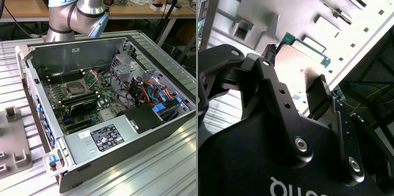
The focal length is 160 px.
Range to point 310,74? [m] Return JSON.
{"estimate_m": 0.152}
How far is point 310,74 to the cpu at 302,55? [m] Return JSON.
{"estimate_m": 0.020}
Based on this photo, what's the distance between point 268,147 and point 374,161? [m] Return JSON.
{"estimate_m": 0.076}
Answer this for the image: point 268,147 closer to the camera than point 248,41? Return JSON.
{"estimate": true}
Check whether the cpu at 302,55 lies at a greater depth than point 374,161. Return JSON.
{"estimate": true}
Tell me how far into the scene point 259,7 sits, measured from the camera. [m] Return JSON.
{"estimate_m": 0.311}
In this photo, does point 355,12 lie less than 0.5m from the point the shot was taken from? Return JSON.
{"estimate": true}
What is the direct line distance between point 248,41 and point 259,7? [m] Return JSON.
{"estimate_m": 0.074}
